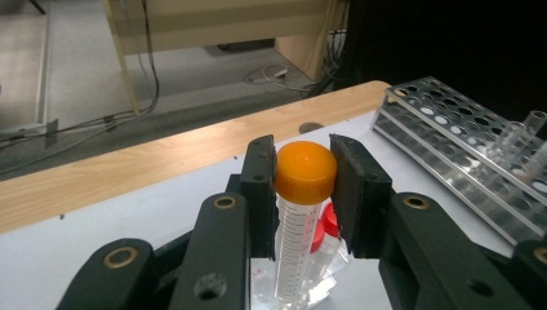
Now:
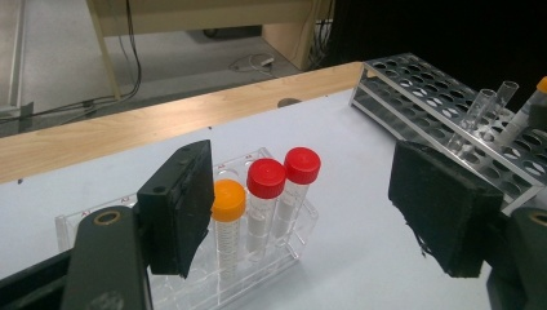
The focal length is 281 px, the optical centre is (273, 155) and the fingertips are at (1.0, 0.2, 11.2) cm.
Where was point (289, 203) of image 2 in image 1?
[325, 251]
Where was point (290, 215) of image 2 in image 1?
[325, 259]
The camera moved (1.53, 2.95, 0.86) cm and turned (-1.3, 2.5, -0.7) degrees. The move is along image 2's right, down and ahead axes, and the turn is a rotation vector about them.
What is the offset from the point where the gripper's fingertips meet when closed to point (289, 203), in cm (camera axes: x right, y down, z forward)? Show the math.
Same point in image 1: (325, 251)
Lens distortion: small
Corrected for the turn = (325, 251) rotated by (1.3, -2.5, 0.7) degrees = (311, 244)
Disparity in y = 244 − 203 = 41 px
Pixels from centre = 244 − 155 = 89 px
Depth = (focal length × move down − pixels from centre × move ahead) / disparity = (281 × 2.95 − 89 × 0.86) / 41 = (828.95 − 76.54) / 41 = 752.41 / 41 = 18.4 cm
Right of the camera = (x − centre x) × depth / focal length = (289 − 273) × 18.4 / 281 = 1.0 cm
Down from the camera = (y − centre y) × depth / focal length = (203 − 155) × 18.4 / 281 = 3.1 cm
Offset = (right, down, depth) − fingertips = (1.0, 3.1, 18.4) − (1.0, 0.2, 11.2) = (0.0, 2.9, 7.2) cm
Between the fingers? no
